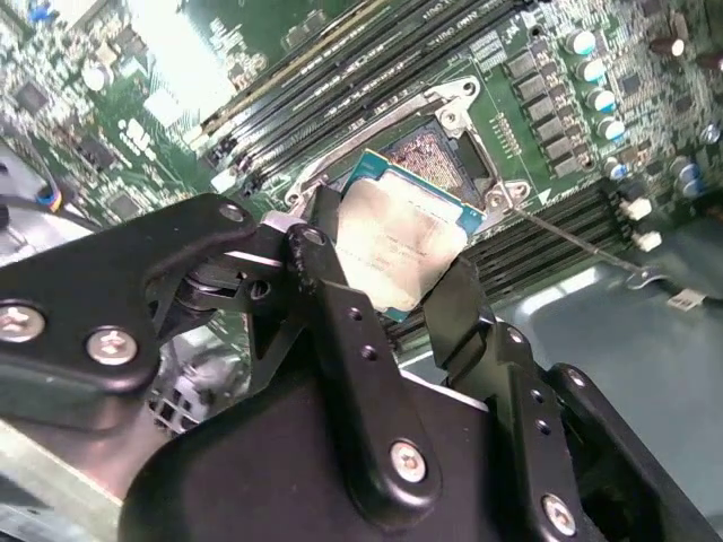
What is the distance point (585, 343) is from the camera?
0.700ft

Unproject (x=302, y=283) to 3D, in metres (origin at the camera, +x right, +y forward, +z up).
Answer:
(-0.012, 0.097, -0.004)

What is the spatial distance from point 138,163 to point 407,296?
0.475 ft

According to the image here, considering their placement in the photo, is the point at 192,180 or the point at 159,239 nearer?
the point at 159,239

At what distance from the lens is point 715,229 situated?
0.701 ft

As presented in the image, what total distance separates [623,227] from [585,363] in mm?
67

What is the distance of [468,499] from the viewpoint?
0.234 ft

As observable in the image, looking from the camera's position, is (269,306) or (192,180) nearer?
(269,306)

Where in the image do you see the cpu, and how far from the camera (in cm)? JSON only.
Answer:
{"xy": [395, 242], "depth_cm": 14.8}

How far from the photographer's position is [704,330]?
18.6cm

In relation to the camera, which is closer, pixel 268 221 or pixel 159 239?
pixel 159 239

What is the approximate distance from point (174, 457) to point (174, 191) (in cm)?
18.6

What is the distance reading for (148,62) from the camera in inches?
7.32

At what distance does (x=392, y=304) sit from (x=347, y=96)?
9.3 centimetres

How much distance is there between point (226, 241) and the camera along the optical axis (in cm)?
9.9

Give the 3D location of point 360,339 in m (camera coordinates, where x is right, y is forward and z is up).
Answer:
(0.000, 0.083, -0.013)

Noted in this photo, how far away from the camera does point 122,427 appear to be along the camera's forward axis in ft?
0.204

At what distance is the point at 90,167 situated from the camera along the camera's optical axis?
21.2 cm
